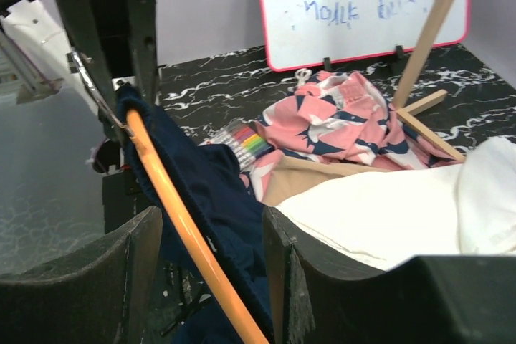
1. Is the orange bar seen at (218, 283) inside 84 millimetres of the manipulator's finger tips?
Yep
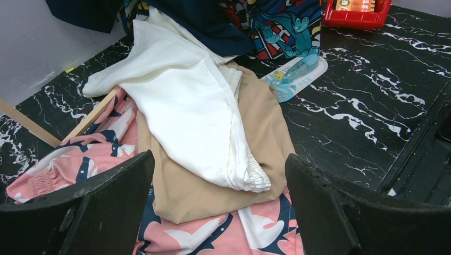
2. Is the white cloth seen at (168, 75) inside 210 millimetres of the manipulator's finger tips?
Nope
